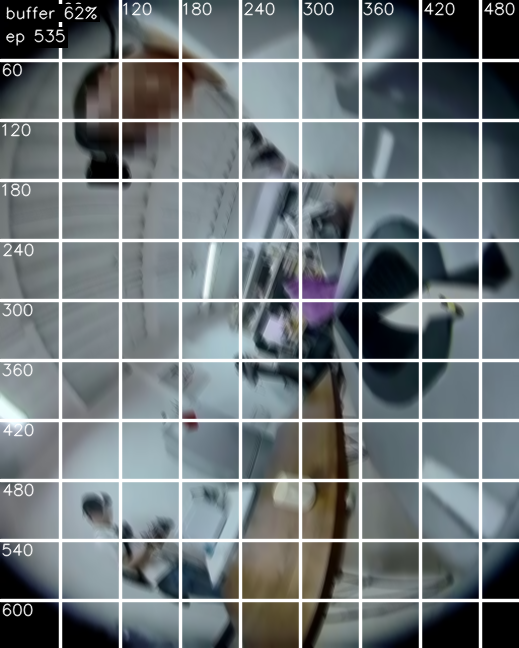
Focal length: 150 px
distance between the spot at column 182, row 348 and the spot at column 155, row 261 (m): 1.60
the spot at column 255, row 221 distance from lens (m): 3.39
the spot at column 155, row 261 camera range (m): 1.86
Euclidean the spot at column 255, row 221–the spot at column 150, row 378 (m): 3.94
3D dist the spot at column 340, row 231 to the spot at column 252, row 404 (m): 2.43
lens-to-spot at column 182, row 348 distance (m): 2.68
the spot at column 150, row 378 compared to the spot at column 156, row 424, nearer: spot at column 156, row 424
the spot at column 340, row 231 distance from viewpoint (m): 0.21
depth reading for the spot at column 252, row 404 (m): 2.16
